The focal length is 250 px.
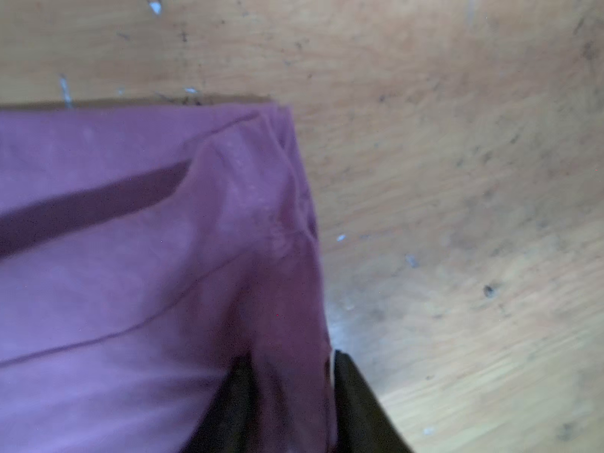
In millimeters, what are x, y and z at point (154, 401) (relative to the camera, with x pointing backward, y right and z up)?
(-86, -53, -58)

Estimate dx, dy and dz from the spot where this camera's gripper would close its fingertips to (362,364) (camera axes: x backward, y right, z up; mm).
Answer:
(-17, 32, -5)

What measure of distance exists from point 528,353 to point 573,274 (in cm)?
4.6

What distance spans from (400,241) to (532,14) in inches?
4.91

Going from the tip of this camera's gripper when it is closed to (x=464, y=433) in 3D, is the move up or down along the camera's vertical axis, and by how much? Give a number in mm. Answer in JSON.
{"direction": "down", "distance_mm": 41}

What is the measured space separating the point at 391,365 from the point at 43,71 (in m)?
0.169

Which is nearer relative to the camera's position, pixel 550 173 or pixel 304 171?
pixel 304 171

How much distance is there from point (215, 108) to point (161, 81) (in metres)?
0.021

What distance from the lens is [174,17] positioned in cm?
8.9

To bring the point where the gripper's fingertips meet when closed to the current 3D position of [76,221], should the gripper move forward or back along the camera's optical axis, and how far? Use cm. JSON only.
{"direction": "back", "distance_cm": 1.7}

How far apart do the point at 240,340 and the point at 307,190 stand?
2.31 inches

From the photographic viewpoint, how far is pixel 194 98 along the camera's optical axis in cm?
9.2

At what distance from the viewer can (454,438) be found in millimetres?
125

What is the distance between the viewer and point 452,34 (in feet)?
0.395

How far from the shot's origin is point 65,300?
0.248 feet

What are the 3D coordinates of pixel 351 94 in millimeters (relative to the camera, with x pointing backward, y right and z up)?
(-108, 20, 52)

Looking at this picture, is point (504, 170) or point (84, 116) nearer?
point (84, 116)

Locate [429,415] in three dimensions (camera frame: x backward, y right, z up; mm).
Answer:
(-121, 58, -81)

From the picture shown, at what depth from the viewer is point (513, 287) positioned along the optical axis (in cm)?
13.2

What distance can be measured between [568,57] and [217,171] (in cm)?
18.3

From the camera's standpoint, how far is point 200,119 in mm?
88

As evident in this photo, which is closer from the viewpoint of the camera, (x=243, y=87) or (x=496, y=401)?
(x=243, y=87)

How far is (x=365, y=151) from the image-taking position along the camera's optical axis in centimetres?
11.1

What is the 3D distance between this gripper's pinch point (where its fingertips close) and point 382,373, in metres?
0.047

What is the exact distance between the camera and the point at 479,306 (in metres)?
0.127
